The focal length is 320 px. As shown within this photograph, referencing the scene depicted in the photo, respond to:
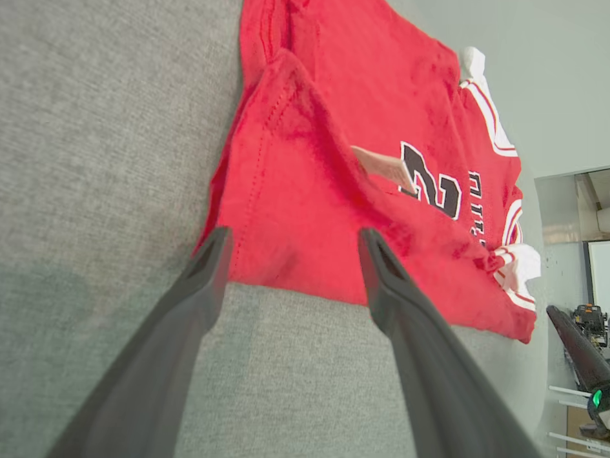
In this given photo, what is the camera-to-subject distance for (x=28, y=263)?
9.2cm

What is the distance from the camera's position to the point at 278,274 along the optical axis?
5.96 inches

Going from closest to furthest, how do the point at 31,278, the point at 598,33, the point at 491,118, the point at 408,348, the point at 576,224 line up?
the point at 408,348 < the point at 31,278 < the point at 491,118 < the point at 598,33 < the point at 576,224

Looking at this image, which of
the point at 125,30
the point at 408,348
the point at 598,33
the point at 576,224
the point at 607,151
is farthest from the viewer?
the point at 576,224

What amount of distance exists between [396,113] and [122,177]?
0.195 meters

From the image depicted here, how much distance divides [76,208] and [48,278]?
24 millimetres

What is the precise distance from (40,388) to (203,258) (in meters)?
0.071

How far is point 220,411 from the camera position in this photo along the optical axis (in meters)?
0.136

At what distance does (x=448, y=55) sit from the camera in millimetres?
276

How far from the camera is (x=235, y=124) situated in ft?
0.452

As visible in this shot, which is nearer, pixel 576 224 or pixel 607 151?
pixel 607 151

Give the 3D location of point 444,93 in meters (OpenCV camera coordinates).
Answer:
(0.120, -0.117, 0.274)

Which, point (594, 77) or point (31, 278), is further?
point (594, 77)

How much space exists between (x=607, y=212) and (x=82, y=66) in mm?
5532

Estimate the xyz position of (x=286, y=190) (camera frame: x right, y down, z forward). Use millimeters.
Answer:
(-9, -19, 155)

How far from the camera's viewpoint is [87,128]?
104mm

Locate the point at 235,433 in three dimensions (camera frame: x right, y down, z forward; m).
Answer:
(-0.031, 0.092, 0.141)

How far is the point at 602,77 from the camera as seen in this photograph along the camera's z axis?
68.5 centimetres

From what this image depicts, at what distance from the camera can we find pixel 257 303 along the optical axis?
147 millimetres

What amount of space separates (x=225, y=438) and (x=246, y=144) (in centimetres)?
13.1

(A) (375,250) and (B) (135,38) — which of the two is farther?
(B) (135,38)

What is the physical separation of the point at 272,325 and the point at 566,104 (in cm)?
97.2

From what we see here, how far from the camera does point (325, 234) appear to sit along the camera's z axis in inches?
6.79
